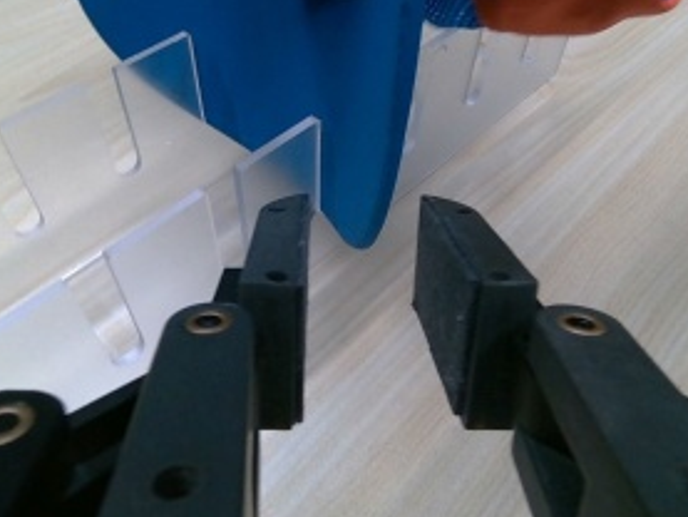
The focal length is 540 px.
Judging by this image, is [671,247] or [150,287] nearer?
[150,287]

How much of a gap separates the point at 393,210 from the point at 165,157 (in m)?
0.092

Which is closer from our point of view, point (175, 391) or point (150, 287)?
point (175, 391)

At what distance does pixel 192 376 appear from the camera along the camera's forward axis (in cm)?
6.4

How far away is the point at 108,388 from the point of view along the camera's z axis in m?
0.150

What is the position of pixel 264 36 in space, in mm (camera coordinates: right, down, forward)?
(-23, -65, 155)

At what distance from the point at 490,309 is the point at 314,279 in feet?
0.396

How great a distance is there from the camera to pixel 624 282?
0.640 ft

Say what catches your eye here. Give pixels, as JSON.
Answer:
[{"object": "clear slotted rack", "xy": [48, 269]}]

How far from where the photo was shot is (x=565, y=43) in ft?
0.806

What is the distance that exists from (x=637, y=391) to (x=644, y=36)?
28.7cm

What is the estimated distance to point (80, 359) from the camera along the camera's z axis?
13.8cm

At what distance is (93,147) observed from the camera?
17.8 cm

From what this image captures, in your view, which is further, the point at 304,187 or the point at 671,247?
the point at 671,247

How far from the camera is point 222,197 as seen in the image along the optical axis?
141 millimetres

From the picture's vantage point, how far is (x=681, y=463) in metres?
0.053

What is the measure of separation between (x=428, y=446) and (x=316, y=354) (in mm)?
46

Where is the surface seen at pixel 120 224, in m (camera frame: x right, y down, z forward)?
(-0.087, -0.013, 0.207)
